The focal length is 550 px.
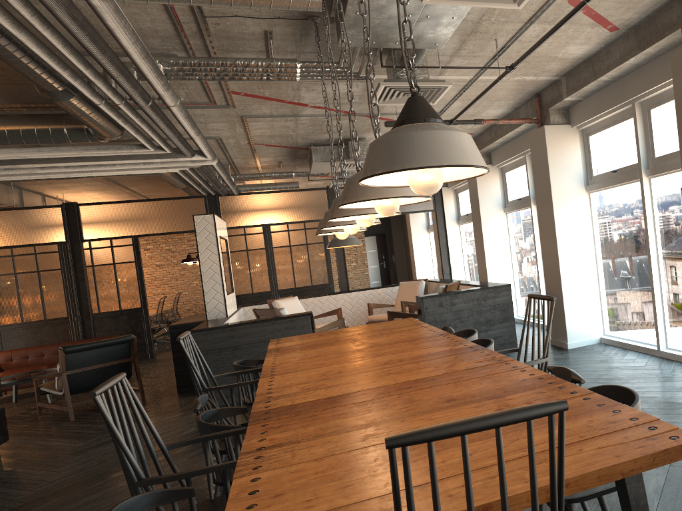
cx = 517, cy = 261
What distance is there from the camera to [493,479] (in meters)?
1.33

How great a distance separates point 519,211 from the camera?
29.2ft

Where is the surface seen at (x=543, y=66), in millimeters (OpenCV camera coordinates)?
(271, -1995, 5665)

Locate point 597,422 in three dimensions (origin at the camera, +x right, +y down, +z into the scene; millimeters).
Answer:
(240, 478, 1644)

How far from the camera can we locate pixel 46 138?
509cm

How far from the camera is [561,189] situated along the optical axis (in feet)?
21.7

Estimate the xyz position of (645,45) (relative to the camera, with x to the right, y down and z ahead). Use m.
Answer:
(1.11, -1.87, 4.80)

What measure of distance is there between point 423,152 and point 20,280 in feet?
37.1

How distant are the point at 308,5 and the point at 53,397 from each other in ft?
23.5

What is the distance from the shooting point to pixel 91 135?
5.20 m

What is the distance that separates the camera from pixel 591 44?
5.19m

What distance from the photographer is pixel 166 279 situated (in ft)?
43.5

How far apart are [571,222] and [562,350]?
153 centimetres

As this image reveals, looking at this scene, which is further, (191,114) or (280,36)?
(191,114)

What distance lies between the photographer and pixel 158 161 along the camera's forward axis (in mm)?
6217

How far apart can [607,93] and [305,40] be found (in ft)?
9.99

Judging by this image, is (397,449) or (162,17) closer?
(397,449)

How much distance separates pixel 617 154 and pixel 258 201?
6.67 meters

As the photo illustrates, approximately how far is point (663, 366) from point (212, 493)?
13.3 feet

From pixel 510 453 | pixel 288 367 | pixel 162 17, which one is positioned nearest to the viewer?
pixel 510 453

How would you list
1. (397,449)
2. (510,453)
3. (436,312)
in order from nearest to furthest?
(510,453) < (397,449) < (436,312)

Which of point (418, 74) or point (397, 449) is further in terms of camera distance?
point (418, 74)

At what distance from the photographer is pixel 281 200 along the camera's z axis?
9.86 m
